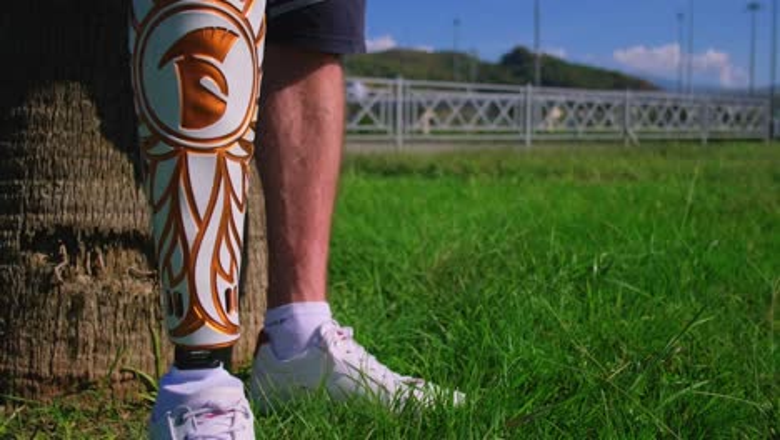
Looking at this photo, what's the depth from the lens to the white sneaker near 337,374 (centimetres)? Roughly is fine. 166
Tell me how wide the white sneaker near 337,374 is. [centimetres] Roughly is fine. 9
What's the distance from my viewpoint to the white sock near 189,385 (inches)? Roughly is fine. 62
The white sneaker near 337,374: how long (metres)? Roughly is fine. 0.26
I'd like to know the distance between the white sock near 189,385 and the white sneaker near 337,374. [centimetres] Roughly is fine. 19
